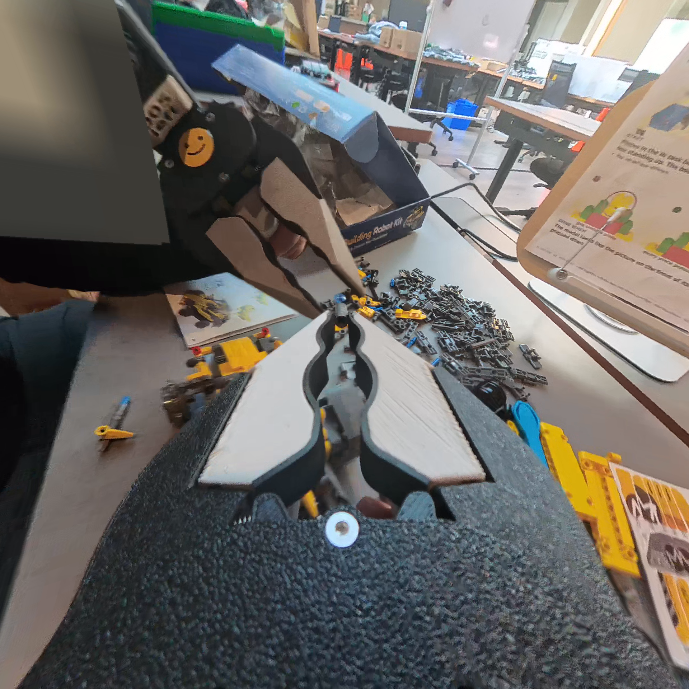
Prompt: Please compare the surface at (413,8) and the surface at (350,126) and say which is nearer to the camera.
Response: surface at (350,126)

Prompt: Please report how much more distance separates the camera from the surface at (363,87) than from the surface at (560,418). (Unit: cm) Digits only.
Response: 346.8

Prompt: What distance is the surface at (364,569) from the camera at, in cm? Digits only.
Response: 4.7

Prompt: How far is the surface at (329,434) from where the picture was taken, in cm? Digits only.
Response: 22.8

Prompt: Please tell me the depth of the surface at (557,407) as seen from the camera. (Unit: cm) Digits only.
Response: 32.1

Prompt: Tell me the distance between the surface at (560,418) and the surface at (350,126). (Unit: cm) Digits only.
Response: 39.4

